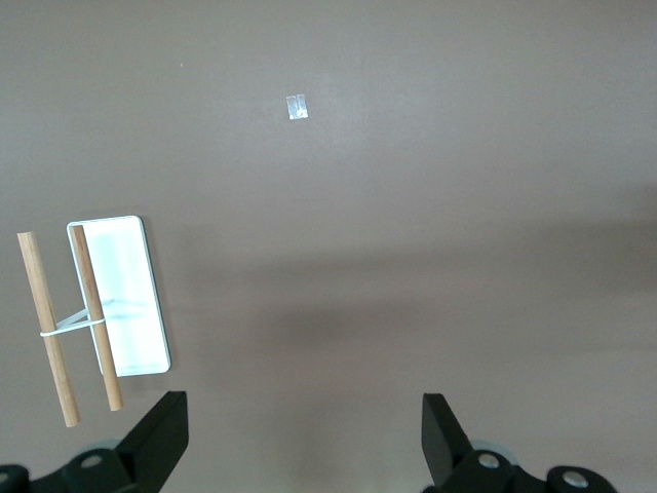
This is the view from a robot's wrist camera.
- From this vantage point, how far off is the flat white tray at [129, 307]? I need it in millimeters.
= 586
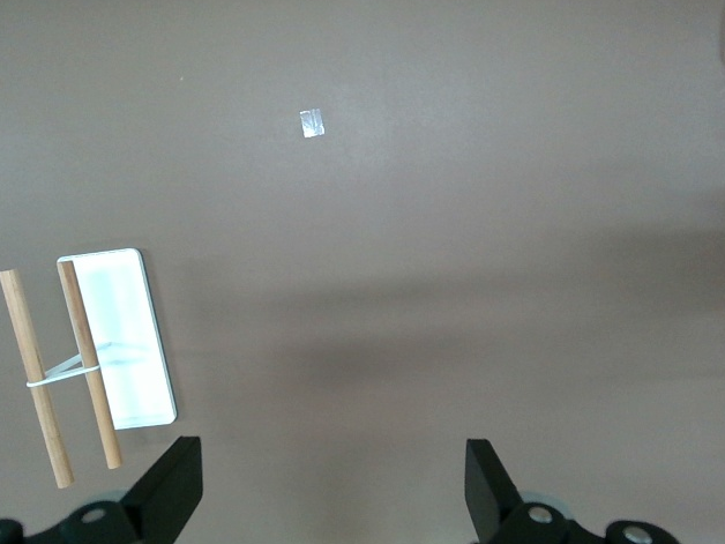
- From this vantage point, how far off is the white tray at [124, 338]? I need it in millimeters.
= 583
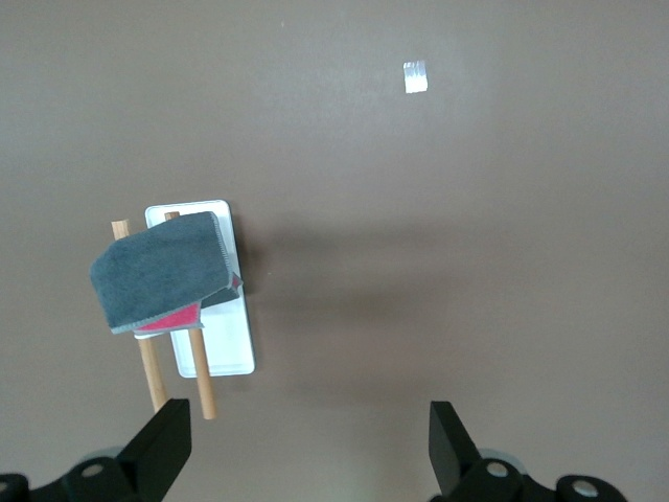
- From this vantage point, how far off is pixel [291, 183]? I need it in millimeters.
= 503
